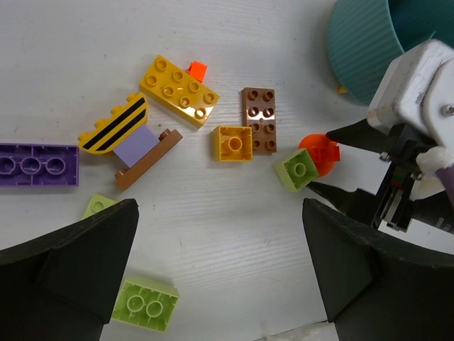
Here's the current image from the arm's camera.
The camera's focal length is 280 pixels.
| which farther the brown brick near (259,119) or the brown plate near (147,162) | brown brick |
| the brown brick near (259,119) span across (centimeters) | 3 |
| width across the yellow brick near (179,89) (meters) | 0.03 |
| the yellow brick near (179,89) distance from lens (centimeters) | 24 |
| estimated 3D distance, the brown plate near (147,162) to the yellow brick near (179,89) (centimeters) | 7 |
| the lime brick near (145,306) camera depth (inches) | 9 |
